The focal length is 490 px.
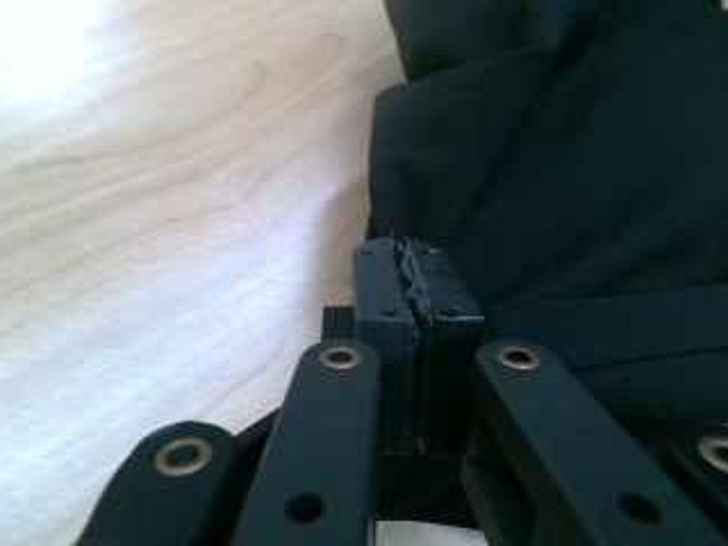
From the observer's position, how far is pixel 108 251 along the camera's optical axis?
0.149 m

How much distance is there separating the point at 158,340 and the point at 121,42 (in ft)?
0.394

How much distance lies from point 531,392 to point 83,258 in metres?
0.136

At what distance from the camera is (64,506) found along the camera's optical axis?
12.0 centimetres

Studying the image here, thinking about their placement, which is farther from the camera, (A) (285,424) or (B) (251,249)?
(B) (251,249)

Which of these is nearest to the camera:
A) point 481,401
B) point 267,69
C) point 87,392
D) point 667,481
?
point 667,481

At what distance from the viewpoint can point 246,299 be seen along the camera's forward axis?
0.157 meters

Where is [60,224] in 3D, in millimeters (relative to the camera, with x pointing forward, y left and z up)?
(148, 94, 15)

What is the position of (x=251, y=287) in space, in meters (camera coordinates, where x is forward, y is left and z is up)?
(0.159, 0.037, -0.005)

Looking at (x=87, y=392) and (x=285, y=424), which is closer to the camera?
(x=285, y=424)

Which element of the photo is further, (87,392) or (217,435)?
(87,392)

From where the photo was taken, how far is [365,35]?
22.6 cm

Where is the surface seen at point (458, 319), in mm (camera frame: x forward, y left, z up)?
(81, -15, -8)

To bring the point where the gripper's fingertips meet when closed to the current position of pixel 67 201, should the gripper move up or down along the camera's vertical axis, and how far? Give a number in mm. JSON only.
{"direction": "up", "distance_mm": 29}

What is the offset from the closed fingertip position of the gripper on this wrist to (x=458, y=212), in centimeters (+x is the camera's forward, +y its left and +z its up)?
(5.3, -2.5, 2.7)

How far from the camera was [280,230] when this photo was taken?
0.171 metres

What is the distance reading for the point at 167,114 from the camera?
17.6 cm

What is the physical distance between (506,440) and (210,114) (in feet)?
0.530

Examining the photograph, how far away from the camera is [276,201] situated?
175 mm

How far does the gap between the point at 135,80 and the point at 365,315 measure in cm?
15.0

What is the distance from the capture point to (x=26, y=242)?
14.3 cm

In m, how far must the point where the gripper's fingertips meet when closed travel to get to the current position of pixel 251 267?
0.066

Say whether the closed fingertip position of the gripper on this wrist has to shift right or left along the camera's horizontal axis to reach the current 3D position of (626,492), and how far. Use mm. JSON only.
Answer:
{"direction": "right", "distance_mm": 20}

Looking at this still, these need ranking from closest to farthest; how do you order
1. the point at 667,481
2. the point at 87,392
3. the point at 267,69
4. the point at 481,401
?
the point at 667,481 → the point at 481,401 → the point at 87,392 → the point at 267,69

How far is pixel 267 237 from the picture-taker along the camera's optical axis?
16.8 centimetres

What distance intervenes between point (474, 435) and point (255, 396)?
85 mm

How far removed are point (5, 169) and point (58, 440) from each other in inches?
3.43
